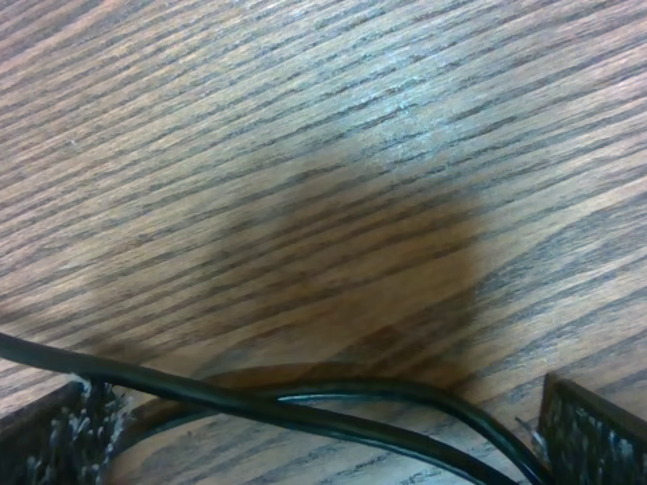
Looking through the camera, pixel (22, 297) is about 109 millimetres away.
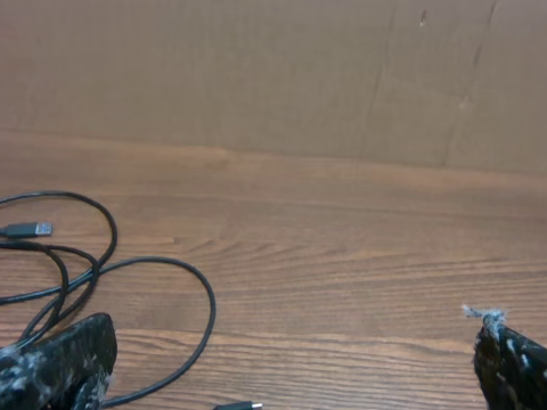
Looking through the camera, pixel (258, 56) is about 548 millimetres away.
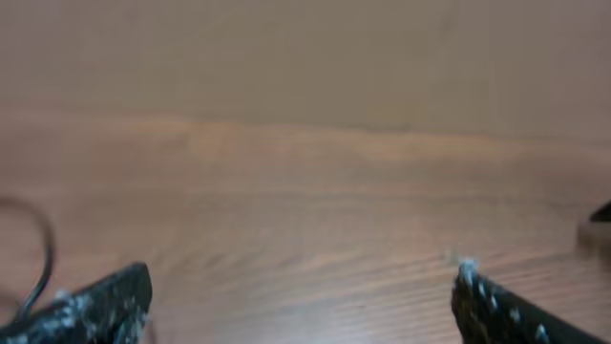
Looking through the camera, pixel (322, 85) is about 485 millimetres away.
